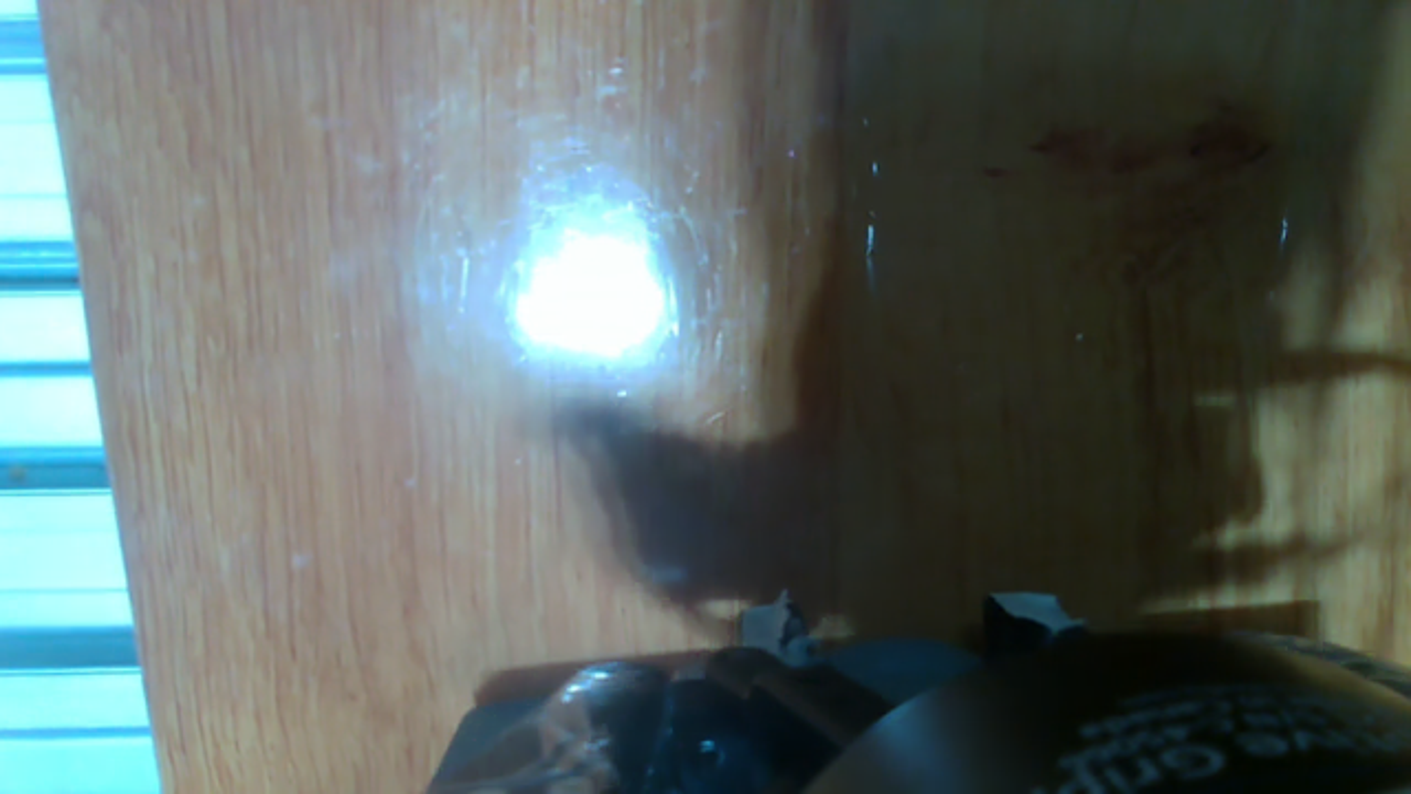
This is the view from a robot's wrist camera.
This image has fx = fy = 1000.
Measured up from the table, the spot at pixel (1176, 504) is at 0.0 inches.
